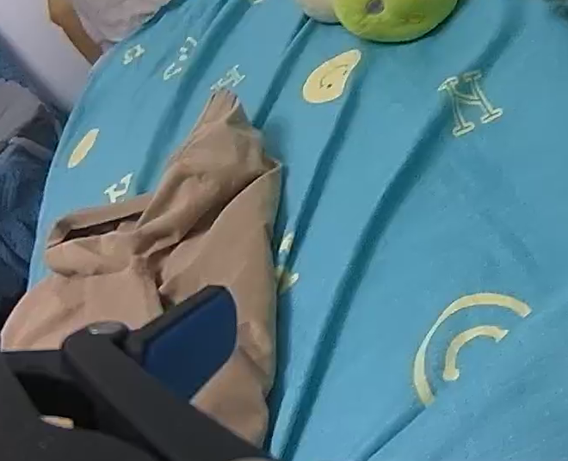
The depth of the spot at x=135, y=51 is thirty-nine inches.
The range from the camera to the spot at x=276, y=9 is thirty inches.
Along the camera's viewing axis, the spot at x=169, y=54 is thirty-six inches out.
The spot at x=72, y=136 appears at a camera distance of thirty-seven inches.
